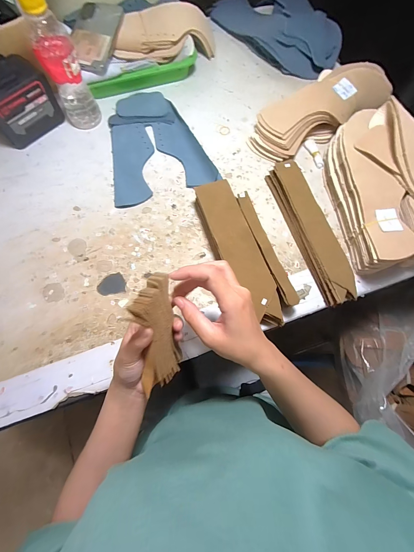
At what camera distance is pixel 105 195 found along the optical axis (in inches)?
17.75

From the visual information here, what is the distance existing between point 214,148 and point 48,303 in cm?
39.7

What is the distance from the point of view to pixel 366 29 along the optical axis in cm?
136.0

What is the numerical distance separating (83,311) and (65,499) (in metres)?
0.23

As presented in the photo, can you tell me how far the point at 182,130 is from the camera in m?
0.50

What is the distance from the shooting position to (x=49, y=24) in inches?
14.41

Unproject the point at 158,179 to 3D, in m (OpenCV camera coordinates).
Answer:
(-0.089, -0.175, 0.464)

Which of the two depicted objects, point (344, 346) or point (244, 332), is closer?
point (244, 332)

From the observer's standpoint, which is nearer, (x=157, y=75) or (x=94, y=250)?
(x=94, y=250)

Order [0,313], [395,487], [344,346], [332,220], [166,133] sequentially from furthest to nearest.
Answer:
[344,346] → [166,133] → [332,220] → [0,313] → [395,487]

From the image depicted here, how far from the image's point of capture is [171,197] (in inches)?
17.92

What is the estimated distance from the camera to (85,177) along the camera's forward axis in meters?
0.46

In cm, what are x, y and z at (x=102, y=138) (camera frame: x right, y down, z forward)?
(-20.1, -26.4, 49.0)

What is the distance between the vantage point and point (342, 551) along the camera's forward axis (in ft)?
0.51

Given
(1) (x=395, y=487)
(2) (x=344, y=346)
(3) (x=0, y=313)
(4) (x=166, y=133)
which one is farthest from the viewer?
(2) (x=344, y=346)

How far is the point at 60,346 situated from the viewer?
0.37 m

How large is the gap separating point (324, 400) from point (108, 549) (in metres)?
0.27

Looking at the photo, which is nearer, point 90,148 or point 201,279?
point 201,279

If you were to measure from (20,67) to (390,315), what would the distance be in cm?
84.5

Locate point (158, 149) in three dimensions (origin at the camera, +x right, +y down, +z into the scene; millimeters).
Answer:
(-91, -239, 483)

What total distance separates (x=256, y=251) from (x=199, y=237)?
0.345 ft

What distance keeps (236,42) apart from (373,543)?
824 mm

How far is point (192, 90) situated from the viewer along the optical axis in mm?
535
